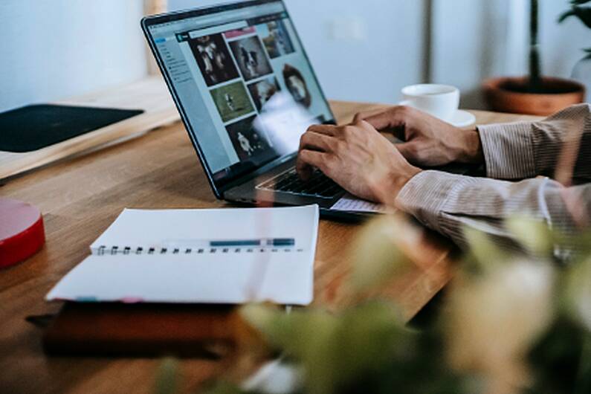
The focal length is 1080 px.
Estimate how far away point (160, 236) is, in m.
1.017
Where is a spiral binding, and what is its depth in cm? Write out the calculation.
Position in the image: (186, 250)
Edge pixels: (97, 251), (303, 250)
Apparent size = sqrt((303 - 97)**2 + (251 - 250)**2) = 206 px
True size ~ 19.0 cm
Distance from the camera = focal length * true size / apparent size = 1080 * 19.0 / 206 = 99.6 cm
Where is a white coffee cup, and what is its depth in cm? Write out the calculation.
Position in the image: (433, 99)
Edge pixels: (402, 93), (459, 105)
Apparent size = sqrt((459 - 402)**2 + (105 - 93)**2) = 58 px
True size ~ 7.7 cm
Distance from the camera = focal length * true size / apparent size = 1080 * 7.7 / 58 = 143.4 cm
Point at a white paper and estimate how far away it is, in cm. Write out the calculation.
Position in the image: (200, 267)
Edge pixels: (48, 294), (314, 250)
Apparent size = sqrt((314 - 48)**2 + (294 - 250)**2) = 270 px
True size ~ 23.5 cm
Distance from the camera = focal length * true size / apparent size = 1080 * 23.5 / 270 = 94.0 cm
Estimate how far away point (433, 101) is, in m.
1.414
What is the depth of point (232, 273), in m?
0.924
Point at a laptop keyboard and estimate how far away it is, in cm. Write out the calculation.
Position in the image: (303, 186)
Edge pixels: (257, 186), (342, 188)
Apparent size = sqrt((342 - 257)**2 + (188 - 186)**2) = 85 px
True size ~ 9.3 cm
Distance from the camera = focal length * true size / apparent size = 1080 * 9.3 / 85 = 118.2 cm
